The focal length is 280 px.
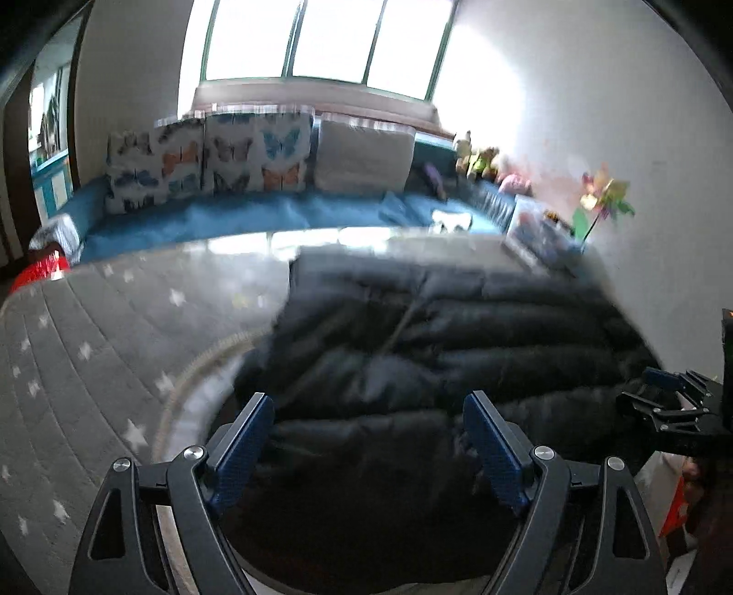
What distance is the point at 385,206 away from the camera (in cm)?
151.2

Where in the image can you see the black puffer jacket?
[457, 347]

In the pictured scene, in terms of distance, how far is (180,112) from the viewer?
1157mm

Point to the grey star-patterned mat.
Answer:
(92, 347)

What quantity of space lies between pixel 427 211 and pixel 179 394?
1626 mm

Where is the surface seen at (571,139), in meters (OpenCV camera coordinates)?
(1.278, -1.109, 1.133)

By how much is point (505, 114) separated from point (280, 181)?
1791 millimetres

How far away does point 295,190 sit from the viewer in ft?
4.99

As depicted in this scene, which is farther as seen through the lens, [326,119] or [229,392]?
[326,119]

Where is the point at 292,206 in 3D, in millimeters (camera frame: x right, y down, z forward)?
(-383, -573, 1339)

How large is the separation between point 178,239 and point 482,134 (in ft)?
7.69

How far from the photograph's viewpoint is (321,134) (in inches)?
57.31

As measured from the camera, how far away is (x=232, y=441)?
80 mm

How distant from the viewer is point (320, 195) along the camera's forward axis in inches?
59.43

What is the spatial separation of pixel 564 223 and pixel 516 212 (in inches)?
12.32

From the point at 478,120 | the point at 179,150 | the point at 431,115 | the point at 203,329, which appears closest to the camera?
the point at 203,329

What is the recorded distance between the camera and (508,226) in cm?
150.8

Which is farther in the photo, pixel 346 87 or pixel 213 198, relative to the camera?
pixel 346 87

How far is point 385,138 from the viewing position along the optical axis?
157.5cm
